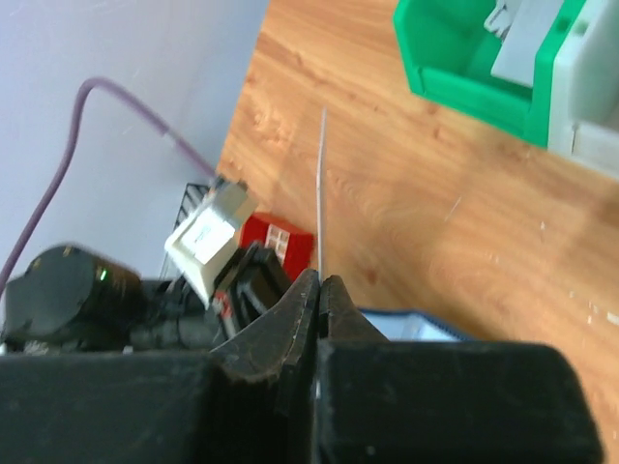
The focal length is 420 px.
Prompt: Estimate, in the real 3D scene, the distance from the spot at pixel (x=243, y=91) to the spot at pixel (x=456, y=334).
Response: 0.444 m

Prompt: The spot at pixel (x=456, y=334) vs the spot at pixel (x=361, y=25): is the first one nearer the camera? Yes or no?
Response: Yes

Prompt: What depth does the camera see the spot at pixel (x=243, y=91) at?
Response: 0.587 m

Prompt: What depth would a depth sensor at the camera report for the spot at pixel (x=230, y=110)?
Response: 0.667 m

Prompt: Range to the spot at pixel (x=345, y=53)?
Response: 0.427 m

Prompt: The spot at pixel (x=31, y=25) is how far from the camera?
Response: 0.493 m

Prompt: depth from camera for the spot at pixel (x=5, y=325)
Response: 0.267 m

